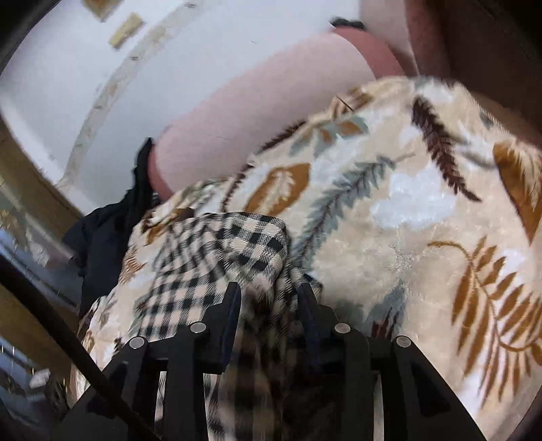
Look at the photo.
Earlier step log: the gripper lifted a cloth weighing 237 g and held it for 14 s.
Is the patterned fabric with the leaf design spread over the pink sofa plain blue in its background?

No, the background of the leaf-patterned fabric is cream, not plain blue.

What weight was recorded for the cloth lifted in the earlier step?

237 g

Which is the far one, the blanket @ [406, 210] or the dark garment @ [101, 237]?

the dark garment

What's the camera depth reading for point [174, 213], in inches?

roughly 21.5 inches

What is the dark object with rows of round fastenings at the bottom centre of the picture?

Black gripper fingers

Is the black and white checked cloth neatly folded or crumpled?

The black and white checked cloth is crumpled.

